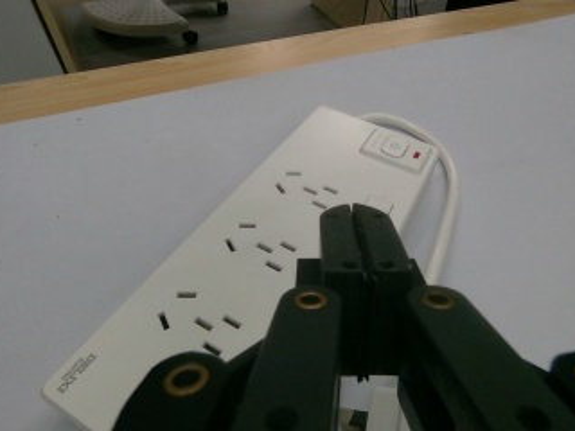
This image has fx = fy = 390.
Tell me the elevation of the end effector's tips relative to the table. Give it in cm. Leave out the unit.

8.3

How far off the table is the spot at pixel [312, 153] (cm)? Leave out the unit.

2.5

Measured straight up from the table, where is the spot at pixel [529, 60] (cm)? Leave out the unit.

0.0

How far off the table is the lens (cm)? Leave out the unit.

17.2

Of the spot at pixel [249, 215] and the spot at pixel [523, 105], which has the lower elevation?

spot at pixel [523, 105]

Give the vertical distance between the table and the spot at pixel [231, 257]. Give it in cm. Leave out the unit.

2.5

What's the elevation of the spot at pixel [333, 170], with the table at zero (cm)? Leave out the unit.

2.5

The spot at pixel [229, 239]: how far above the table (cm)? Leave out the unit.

2.5

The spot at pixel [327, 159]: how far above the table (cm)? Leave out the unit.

2.5

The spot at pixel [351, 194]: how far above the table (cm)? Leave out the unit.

2.4

